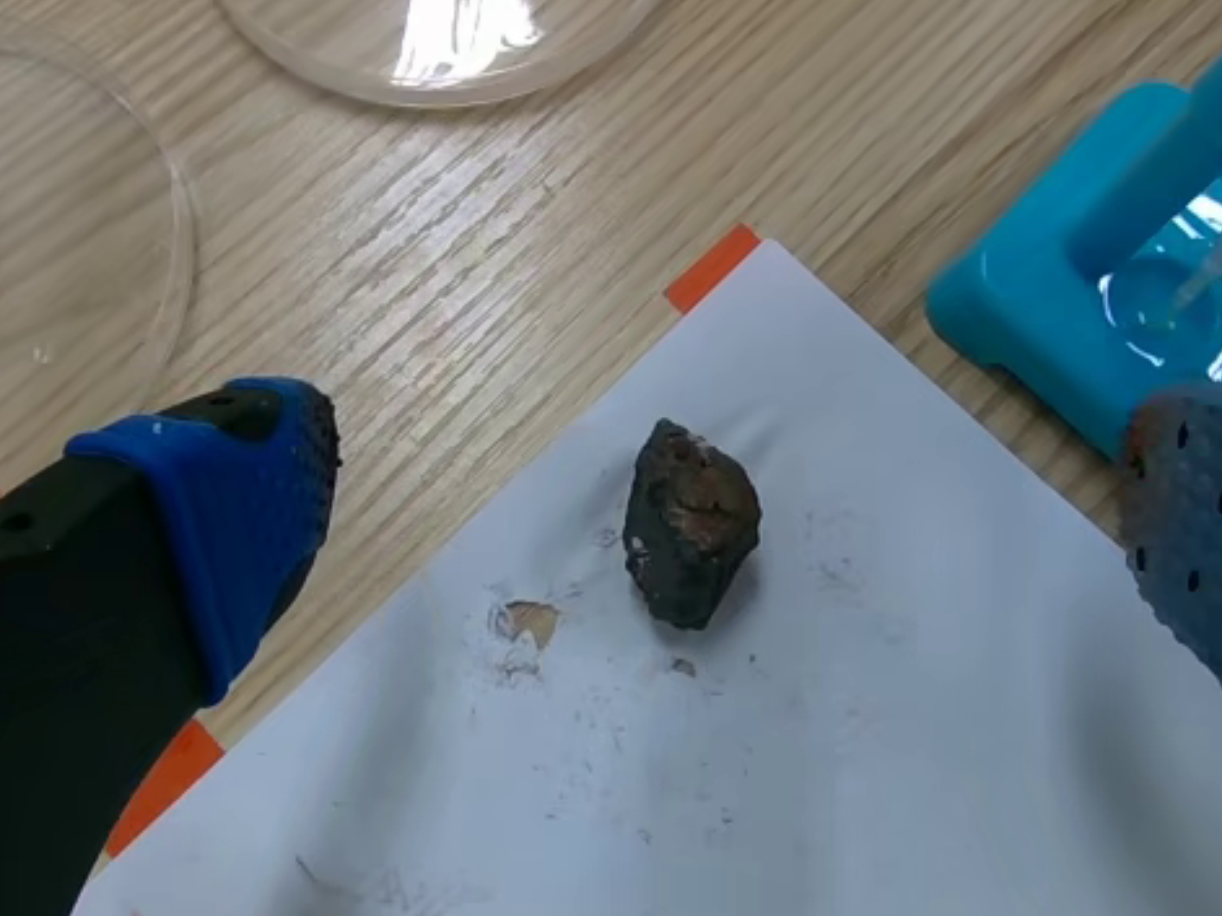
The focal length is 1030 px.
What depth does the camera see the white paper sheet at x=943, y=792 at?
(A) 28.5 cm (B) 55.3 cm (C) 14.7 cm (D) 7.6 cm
C
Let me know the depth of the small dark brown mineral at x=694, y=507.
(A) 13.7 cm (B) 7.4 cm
A
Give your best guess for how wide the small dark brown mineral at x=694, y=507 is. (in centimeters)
1.9 cm
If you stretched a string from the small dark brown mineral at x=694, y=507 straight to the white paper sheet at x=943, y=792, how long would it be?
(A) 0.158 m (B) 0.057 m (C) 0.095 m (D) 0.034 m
B
